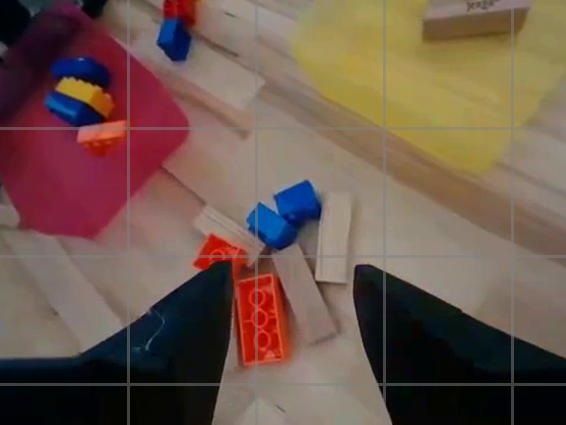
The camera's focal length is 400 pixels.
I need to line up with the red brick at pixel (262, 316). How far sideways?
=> Left by 0.01 m.
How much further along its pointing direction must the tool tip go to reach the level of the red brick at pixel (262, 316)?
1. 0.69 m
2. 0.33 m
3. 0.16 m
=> 3.
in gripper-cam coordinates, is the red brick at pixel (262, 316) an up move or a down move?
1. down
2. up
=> 1.
